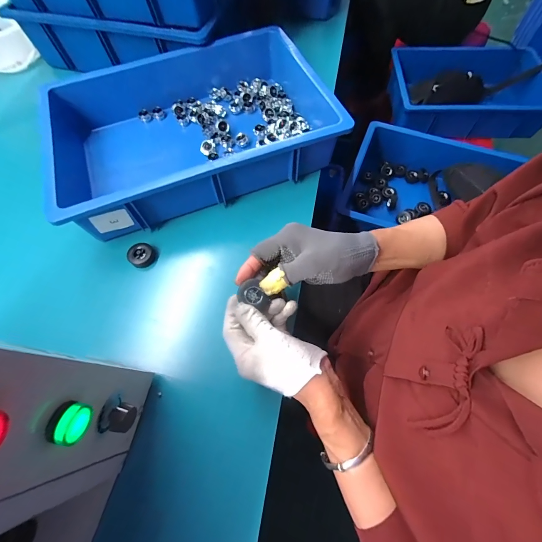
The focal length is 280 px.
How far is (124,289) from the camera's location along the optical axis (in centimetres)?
45.9

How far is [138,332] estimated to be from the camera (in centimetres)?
44.4

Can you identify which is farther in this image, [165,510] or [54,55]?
[54,55]

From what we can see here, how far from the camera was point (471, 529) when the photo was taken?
19.0 centimetres

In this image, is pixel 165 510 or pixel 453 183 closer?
pixel 165 510

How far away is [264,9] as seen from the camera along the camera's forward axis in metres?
0.634

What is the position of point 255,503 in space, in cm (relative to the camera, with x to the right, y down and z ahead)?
(-2.0, 31.1, 38.1)

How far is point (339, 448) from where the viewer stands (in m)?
0.293

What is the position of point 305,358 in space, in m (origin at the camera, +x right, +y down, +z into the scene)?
(0.035, 0.089, 0.291)

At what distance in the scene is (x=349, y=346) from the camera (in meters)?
0.415

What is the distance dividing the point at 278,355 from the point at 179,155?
1.400ft

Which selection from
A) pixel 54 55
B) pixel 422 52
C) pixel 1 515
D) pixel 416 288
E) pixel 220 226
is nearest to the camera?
pixel 1 515

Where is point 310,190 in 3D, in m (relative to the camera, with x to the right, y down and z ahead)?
(0.073, -0.147, 0.522)

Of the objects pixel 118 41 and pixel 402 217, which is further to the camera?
pixel 402 217

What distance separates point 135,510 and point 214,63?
716 millimetres

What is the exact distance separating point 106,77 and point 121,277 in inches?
14.31

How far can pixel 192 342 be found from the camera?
48.8 centimetres

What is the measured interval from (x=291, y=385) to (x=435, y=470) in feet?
0.443

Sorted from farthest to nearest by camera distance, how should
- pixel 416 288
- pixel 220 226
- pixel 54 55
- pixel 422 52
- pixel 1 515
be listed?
pixel 422 52 > pixel 54 55 > pixel 220 226 > pixel 416 288 > pixel 1 515

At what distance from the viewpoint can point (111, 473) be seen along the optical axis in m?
0.295

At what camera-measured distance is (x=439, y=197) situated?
28.93 inches

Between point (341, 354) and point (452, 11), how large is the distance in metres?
1.087

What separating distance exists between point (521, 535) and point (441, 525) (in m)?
0.050
